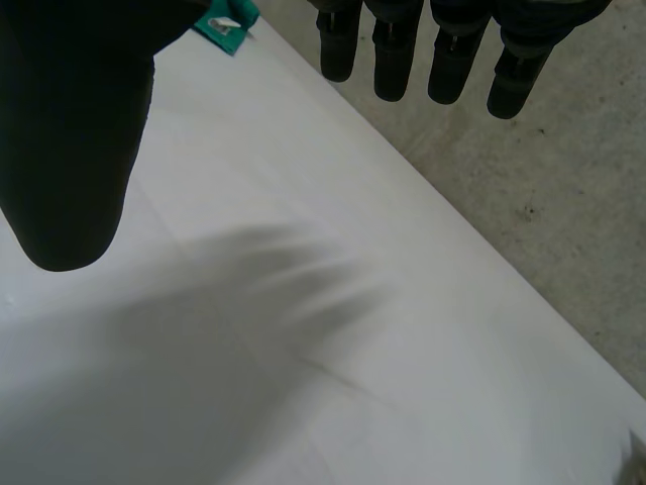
What distance separates the table located at x=303, y=355 from the camera?
0.194 metres
the depth at the spot at x=242, y=193?
0.263 metres
which is nearer, the spot at x=427, y=195 or the green cloth located at x=217, y=31
The green cloth located at x=217, y=31
Camera-to-spot at x=213, y=231 range?
0.218 metres
For my depth test, please say which of the spot at x=616, y=320 and the spot at x=429, y=143 is the farther object.
The spot at x=429, y=143
